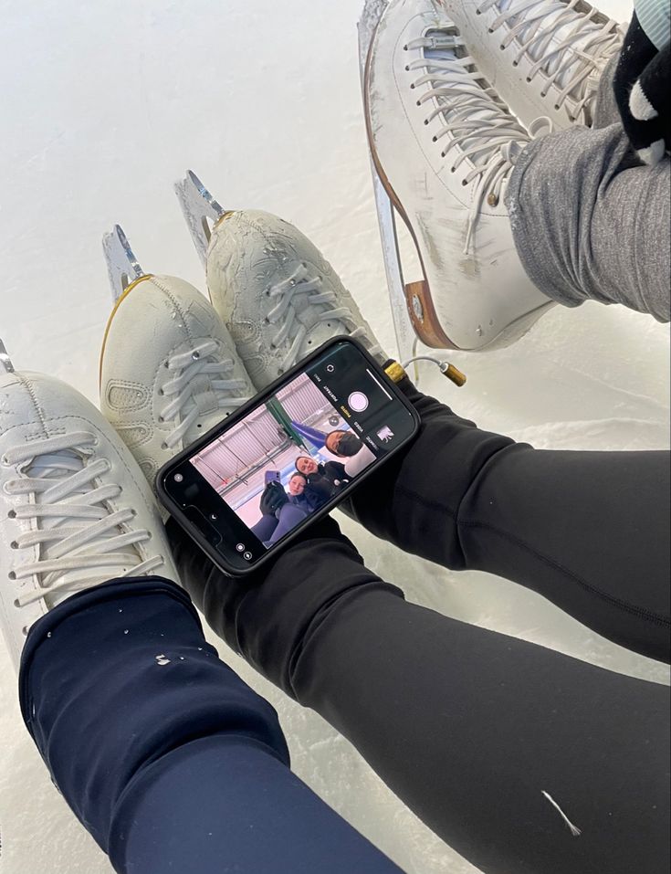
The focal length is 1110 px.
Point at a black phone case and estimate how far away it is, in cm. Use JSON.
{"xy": [242, 415], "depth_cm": 68.0}
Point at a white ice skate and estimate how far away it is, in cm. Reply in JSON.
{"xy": [164, 361], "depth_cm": 71.0}
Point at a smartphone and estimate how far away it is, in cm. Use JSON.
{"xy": [288, 456], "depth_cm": 67.2}
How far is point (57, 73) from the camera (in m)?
0.87
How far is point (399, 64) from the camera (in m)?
0.76
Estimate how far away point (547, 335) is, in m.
0.83
